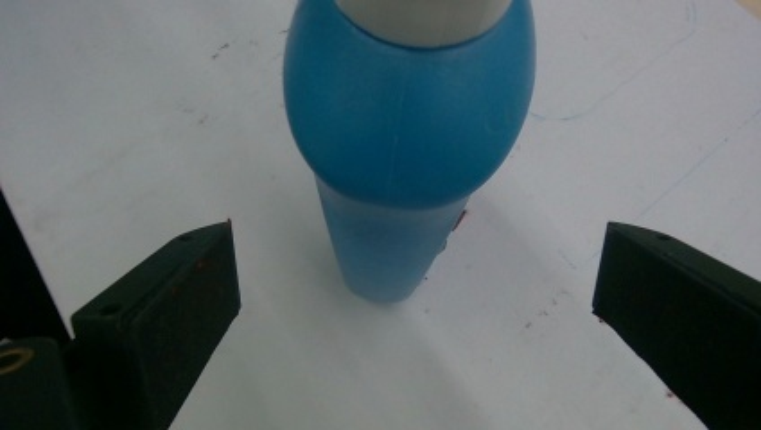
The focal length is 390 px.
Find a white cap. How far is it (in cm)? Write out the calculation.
Location: (413, 22)
Edges: (356, 24), (494, 24)
Size in pixels = 494 - 356 = 138 px
True size ≈ 2.3 cm
Distance = focal length · true size / size in pixels = 390 · 2.3 / 138 = 6.5 cm
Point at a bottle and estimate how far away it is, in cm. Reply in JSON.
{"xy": [408, 72], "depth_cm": 6.6}
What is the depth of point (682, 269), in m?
0.073
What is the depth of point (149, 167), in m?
0.245
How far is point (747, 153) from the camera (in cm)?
25.8
